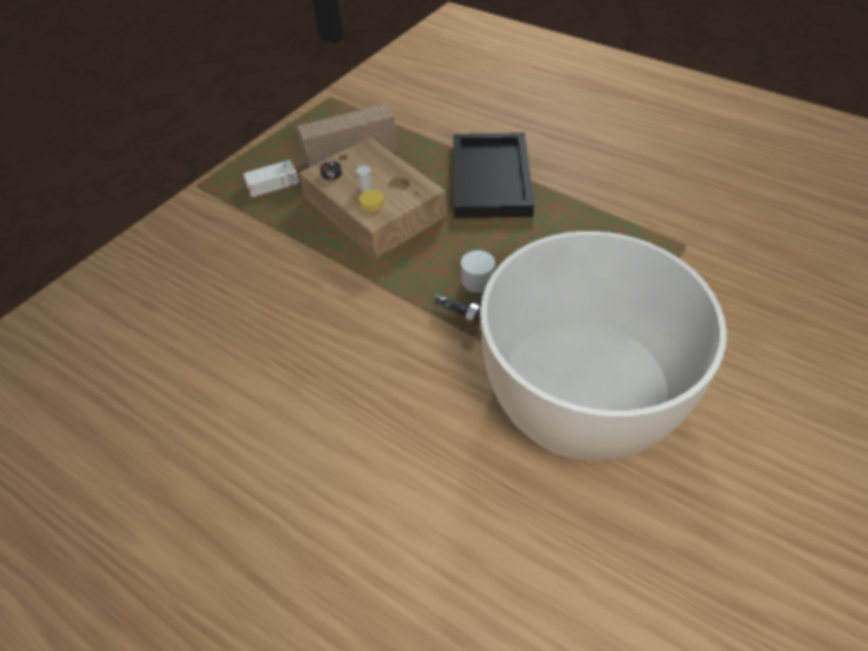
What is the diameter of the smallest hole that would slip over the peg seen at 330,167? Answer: 2 centimeters.
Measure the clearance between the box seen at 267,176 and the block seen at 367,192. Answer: 3 centimeters.
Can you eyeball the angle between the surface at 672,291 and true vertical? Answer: 4°.
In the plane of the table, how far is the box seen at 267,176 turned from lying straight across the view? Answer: 25°.
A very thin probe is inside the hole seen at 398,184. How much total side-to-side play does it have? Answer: 2 centimeters.
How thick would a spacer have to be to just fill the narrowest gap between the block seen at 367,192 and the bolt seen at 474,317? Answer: 9 centimeters.
